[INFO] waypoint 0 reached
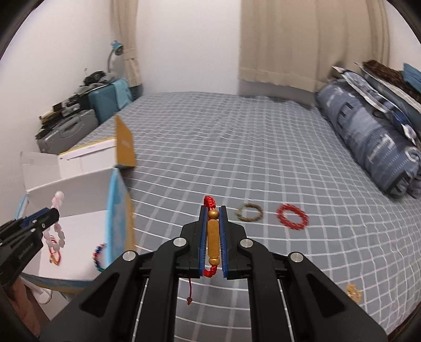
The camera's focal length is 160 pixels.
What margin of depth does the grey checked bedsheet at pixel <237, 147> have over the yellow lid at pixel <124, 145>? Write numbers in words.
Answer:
Twenty-four centimetres.
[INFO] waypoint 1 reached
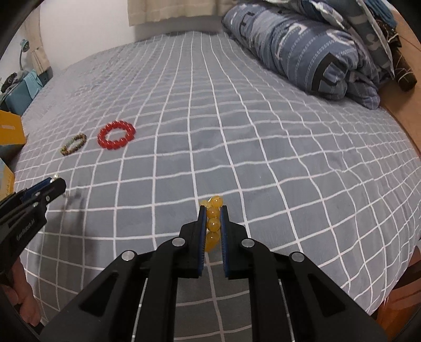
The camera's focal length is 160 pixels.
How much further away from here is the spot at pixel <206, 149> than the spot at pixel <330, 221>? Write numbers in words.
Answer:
Seven centimetres.
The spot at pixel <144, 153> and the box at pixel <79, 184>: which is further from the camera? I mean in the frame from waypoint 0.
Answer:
The spot at pixel <144, 153>.
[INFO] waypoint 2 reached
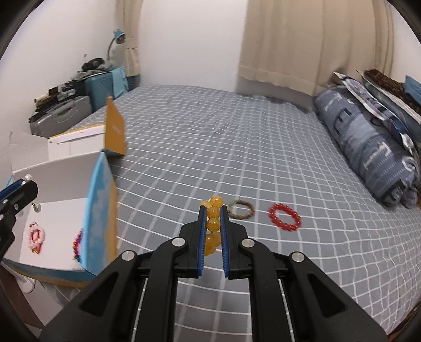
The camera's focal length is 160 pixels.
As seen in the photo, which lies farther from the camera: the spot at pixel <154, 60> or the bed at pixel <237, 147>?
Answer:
The spot at pixel <154, 60>.
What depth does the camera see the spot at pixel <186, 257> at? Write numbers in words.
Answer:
Seven centimetres.
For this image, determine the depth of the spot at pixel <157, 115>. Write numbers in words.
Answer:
Seventy-seven centimetres.
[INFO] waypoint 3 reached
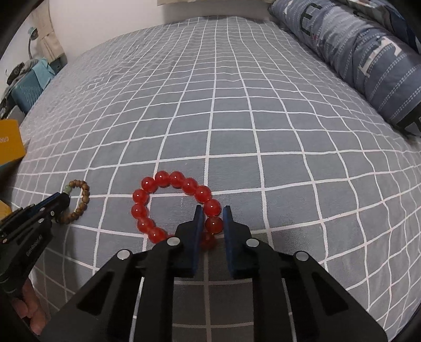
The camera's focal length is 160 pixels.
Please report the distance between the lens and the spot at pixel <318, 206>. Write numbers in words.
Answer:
Twelve centimetres.
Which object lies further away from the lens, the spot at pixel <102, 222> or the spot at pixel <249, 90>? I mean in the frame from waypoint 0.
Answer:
The spot at pixel <249, 90>.
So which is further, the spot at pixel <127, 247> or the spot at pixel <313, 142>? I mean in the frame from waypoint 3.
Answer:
The spot at pixel <313, 142>.
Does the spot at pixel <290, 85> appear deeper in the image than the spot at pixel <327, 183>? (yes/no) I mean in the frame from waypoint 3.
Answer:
Yes.
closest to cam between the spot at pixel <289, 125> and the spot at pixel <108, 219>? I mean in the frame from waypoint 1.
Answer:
The spot at pixel <108, 219>.
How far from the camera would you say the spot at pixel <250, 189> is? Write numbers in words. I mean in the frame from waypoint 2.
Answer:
Forty centimetres.
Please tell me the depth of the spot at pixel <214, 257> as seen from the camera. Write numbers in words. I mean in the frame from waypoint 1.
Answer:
Fourteen centimetres.
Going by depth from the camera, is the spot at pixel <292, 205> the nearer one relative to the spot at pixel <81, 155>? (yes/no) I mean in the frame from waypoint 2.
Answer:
No.
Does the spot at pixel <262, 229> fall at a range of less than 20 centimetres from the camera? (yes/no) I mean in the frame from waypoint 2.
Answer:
No.
